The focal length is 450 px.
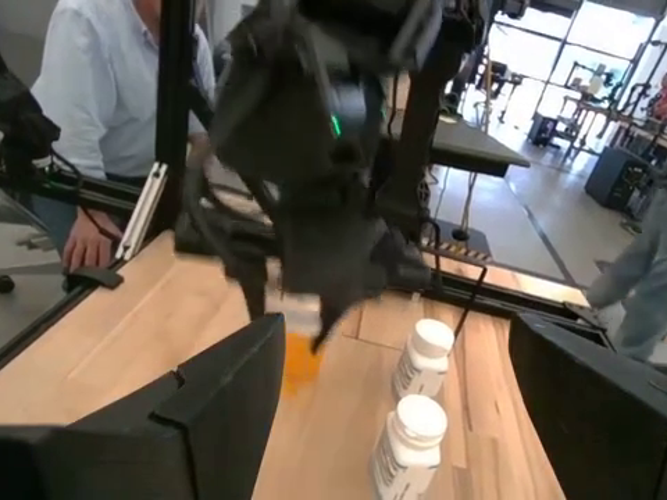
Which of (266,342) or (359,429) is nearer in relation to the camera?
(266,342)

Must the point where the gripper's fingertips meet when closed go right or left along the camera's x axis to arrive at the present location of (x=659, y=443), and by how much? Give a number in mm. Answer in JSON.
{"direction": "right", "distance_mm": 27}

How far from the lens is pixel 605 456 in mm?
69

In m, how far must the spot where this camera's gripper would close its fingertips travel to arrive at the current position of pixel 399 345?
0.517

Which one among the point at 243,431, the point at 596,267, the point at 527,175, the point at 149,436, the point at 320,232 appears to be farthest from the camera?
the point at 527,175

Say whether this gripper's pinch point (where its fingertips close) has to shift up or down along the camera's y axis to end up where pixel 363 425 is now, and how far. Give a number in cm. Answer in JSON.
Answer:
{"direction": "down", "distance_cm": 14.6}

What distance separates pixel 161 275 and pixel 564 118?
5.332m

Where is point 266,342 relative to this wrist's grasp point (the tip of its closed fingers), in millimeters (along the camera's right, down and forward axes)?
(-31, -2, -21)

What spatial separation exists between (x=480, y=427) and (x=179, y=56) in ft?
2.010

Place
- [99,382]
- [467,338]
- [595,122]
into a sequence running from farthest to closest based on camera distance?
1. [595,122]
2. [467,338]
3. [99,382]

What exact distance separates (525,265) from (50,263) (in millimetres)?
2761

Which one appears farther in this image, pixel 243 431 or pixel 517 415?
pixel 517 415

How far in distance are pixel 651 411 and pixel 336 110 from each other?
177 millimetres

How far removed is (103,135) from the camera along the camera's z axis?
900 mm

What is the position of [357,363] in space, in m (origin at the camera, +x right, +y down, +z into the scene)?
(0.028, 0.125, 0.493)

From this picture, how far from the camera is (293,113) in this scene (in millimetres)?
211

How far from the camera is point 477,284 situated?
0.768m

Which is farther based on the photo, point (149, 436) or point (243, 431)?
point (243, 431)

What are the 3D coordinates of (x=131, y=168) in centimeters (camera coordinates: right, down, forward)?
(-41.1, -16.6, 94.3)

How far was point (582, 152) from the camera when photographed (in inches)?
196.17

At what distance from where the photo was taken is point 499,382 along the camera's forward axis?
585mm

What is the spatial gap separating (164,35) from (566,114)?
17.296 feet

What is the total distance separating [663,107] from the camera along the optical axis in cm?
440.3

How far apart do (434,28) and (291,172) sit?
0.133m

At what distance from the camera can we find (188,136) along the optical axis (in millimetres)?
690

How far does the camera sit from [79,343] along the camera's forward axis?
49.4 cm

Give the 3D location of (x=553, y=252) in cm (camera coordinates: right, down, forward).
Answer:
(173.5, 1.7, 339.2)
